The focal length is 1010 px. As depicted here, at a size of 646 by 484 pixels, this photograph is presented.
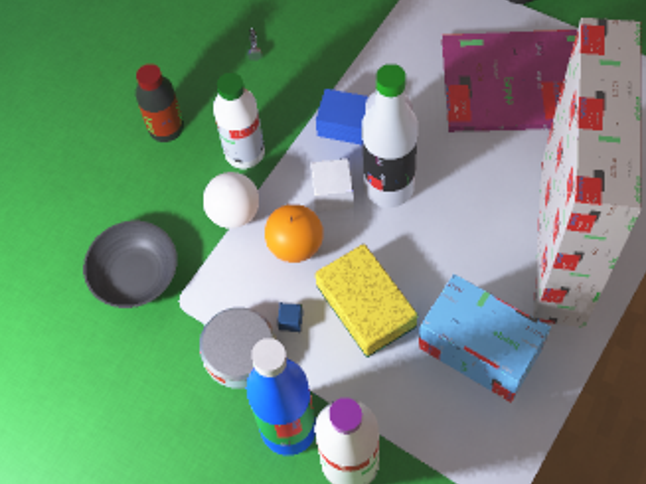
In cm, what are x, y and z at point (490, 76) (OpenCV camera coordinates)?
(21.0, -20.8, 128.4)

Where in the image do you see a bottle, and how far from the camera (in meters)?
[238, 123], 1.163 meters

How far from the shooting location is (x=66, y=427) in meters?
1.123

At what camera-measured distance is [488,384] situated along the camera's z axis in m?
1.108

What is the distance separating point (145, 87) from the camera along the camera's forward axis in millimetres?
1183

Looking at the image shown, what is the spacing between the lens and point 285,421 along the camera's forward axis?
0.991m

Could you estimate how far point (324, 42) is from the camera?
4.380ft

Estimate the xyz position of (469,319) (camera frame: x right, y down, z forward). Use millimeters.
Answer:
(150, 79, 1084)

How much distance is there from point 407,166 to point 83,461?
48.2 centimetres

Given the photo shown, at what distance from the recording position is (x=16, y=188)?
1.259 meters

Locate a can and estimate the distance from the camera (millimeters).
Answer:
[232,344], 1118 millimeters

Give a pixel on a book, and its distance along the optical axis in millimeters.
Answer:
[504,78], 1282 millimeters

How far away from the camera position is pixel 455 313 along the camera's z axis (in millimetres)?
1088

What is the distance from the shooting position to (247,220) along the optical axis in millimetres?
1188
